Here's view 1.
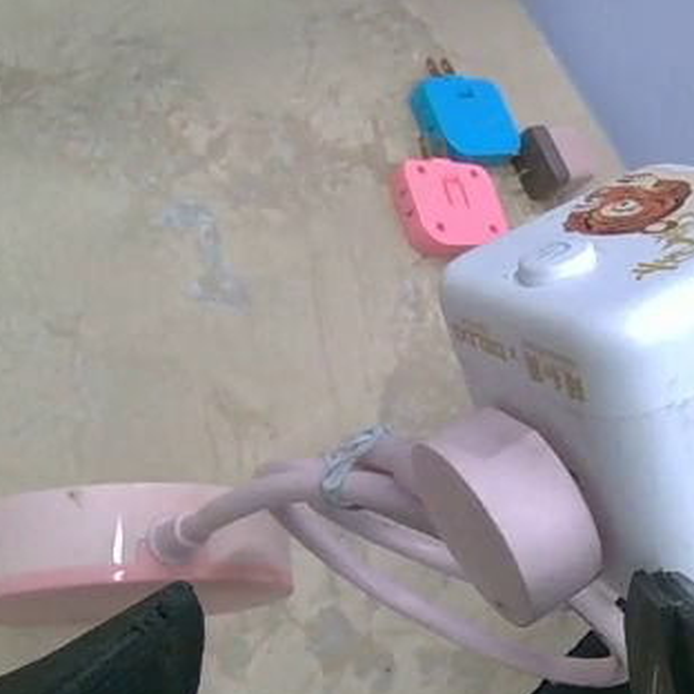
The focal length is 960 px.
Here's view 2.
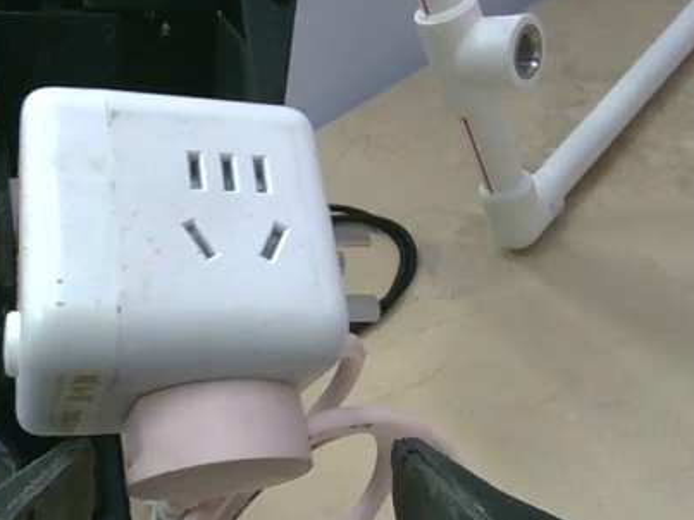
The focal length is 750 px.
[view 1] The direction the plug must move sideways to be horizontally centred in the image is left.
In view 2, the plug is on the left.
